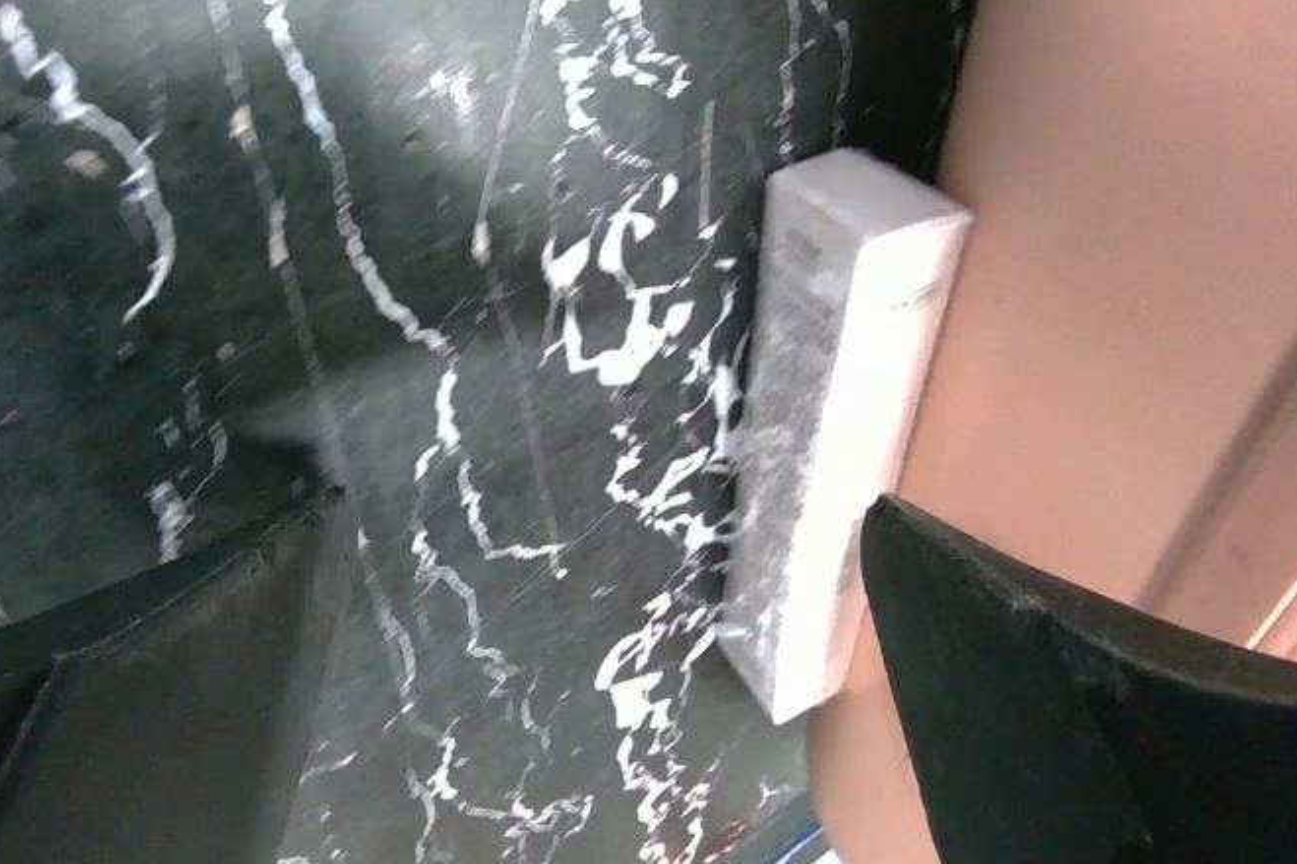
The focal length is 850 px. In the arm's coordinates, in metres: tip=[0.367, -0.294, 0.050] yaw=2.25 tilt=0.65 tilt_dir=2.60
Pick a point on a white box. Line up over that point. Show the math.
White box: at (863, 229)
Spot straight below the gripper: (515, 408)
Error right in the picture ~ 0.059 m
Error up in the picture ~ 0.035 m
Picture right, in the arm's axes = (cos(yaw), sin(yaw)) = (cos(2.25), sin(2.25)) = (-0.628, 0.778)
Picture up, in the arm's axes = (-sin(yaw), cos(yaw)) = (-0.778, -0.628)
Move = error right * picture right + error up * picture up = 0.059 * (-0.628, 0.778) + 0.035 * (-0.778, -0.628) = (-0.064, 0.024) m
Goal = tip + move = (0.367, -0.294) + (-0.064, 0.024) = (0.303, -0.270) m
Length of the move = sqrt((-0.064)**2 + 0.024**2) = 0.068 m
Lined up before the move (within 0.02 m)? 0.068 >= 0.02, so no
